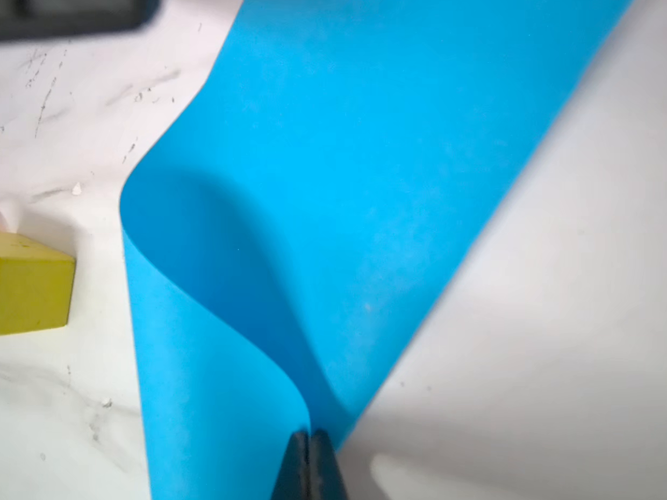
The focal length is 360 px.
I'm trying to figure out how much farther back the surface at (222, 8) is than the surface at (522, 0). Any idea?
It's 40 millimeters farther away.
How far does the camera sit from the surface at (554, 286)?
Close to 77 millimeters.
From the surface at (554, 286), how far is the surface at (522, 0)?
~56 millimeters
Guess how far the surface at (348, 481) is from the lens.
Close to 95 millimeters.
What is the direct line distance between the surface at (222, 8) and the surface at (483, 80)?
Somewhere around 89 millimeters.
